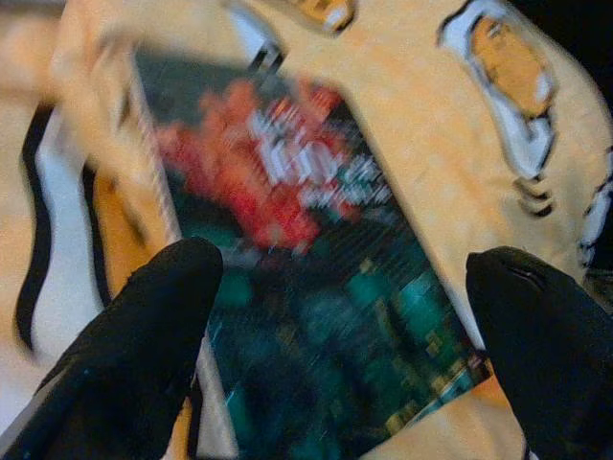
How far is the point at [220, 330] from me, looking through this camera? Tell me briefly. Measured from the camera, the point at [220, 330] is 140mm away.
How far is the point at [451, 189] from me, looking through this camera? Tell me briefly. Measured from the camera, the point at [451, 189] is 284mm away.
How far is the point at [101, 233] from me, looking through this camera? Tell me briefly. Measured from the camera, the point at [101, 233] is 160mm away.
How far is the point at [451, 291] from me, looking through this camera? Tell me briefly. Measured from the camera, the point at [451, 291] is 217mm away.
